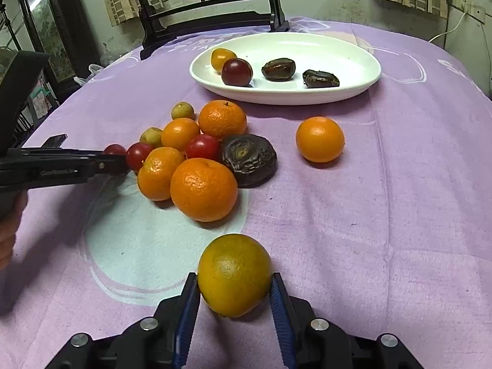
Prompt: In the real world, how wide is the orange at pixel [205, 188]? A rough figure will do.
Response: Approx. 0.04 meters.

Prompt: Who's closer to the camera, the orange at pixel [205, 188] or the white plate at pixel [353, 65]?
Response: The orange.

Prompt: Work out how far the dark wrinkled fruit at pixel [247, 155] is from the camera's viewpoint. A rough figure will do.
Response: Approx. 0.17 meters.

